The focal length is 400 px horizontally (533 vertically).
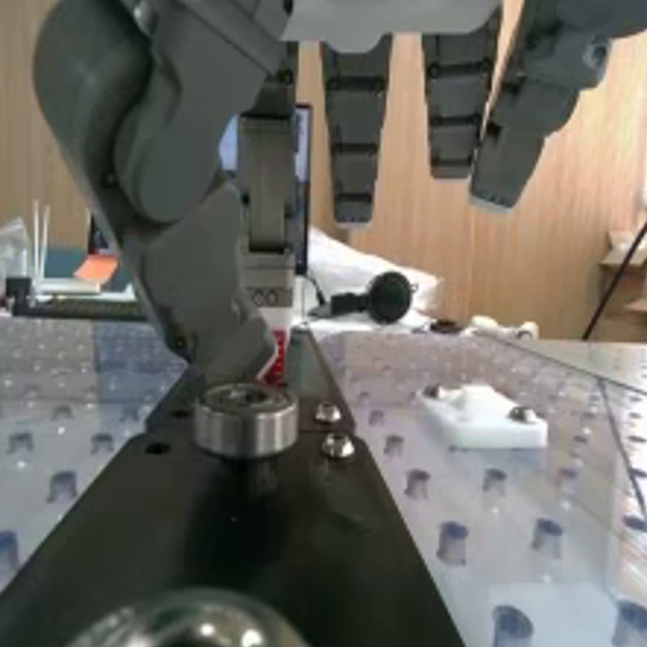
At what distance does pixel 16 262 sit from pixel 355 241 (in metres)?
1.902

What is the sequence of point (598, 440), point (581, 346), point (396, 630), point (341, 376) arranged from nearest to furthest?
point (396, 630) < point (598, 440) < point (341, 376) < point (581, 346)

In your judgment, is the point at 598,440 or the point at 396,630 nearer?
the point at 396,630

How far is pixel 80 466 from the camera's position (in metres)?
0.117

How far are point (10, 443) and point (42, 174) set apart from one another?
3033 millimetres

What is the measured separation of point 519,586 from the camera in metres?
0.080

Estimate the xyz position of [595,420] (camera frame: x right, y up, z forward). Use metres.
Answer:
(0.123, -0.033, 0.178)

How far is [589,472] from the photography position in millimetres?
128

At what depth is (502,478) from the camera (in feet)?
0.402

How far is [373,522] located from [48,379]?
0.588 feet

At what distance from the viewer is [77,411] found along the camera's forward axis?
158 millimetres

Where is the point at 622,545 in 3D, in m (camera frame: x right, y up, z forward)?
(0.072, -0.040, 0.094)

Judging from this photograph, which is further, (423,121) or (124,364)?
(423,121)

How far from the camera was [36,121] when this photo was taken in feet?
8.254

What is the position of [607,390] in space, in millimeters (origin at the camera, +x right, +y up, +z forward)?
(165, -29, 228)

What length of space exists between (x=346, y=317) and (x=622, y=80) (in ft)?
9.699

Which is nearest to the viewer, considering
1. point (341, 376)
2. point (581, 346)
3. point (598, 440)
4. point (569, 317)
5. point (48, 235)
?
point (598, 440)

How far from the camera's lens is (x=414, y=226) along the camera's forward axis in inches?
104.21

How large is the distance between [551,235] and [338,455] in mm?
3156

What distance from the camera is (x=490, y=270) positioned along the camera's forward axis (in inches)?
108.10

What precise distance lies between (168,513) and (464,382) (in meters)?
0.186

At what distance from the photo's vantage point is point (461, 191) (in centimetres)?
266.5

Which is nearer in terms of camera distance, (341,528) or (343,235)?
(341,528)
